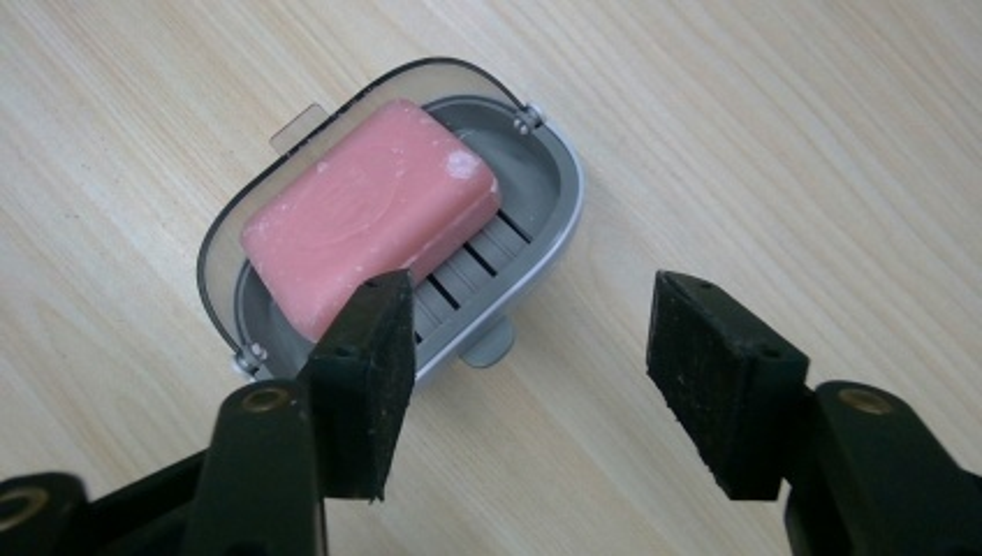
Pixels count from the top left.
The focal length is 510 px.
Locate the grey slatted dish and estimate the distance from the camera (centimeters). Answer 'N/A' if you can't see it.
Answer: x=545, y=209, 18.6 cm
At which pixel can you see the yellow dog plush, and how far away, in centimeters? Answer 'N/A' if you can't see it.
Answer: N/A
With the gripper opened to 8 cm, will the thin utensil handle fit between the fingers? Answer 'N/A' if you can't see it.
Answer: N/A
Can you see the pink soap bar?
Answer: Yes
